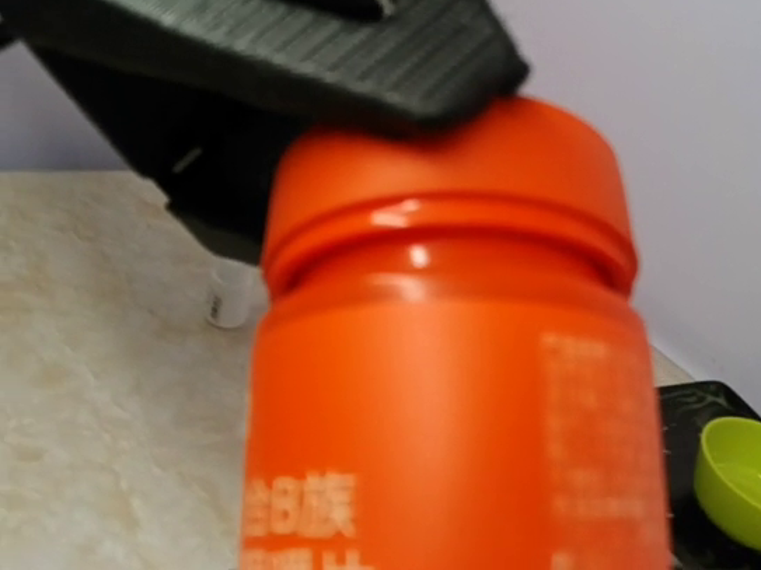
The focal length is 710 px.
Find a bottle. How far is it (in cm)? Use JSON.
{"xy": [454, 408], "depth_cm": 6.5}
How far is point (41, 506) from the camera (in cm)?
34.3
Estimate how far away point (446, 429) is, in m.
0.064
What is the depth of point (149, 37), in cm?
8.3
